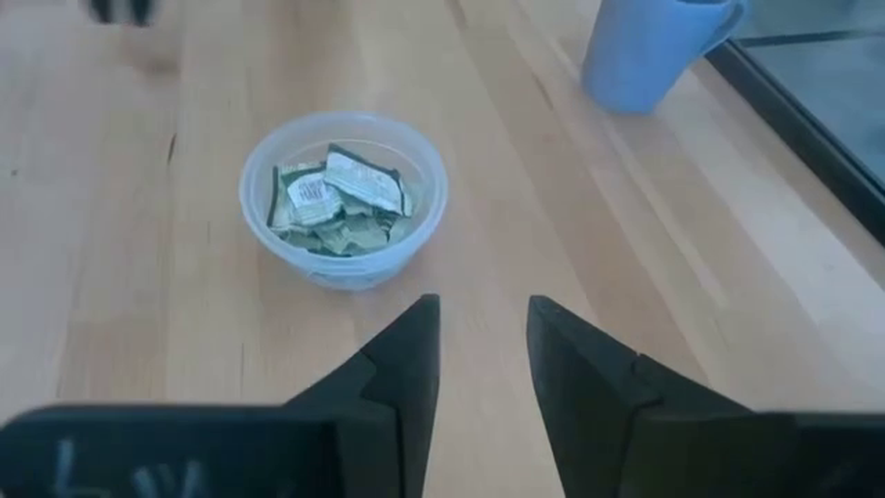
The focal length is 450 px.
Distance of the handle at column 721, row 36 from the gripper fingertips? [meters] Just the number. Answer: 0.364
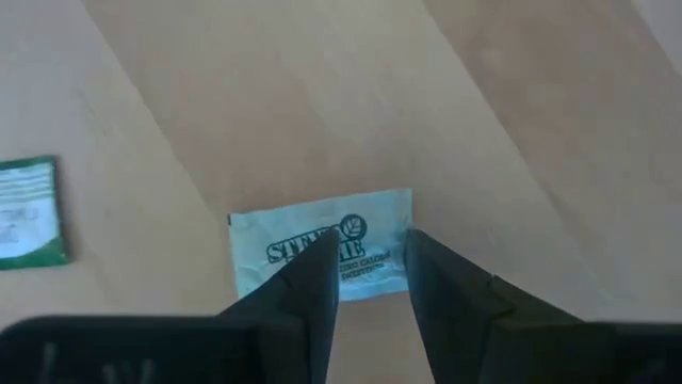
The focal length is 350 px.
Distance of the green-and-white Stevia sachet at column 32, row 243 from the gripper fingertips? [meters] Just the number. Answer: 0.116
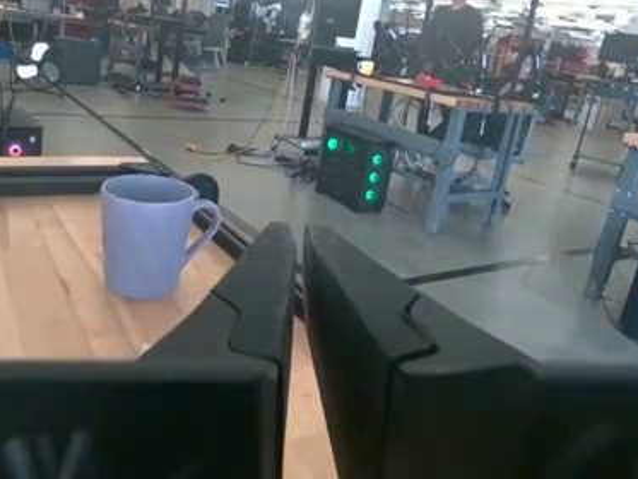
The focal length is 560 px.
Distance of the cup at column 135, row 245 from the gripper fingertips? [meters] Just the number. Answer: 0.409
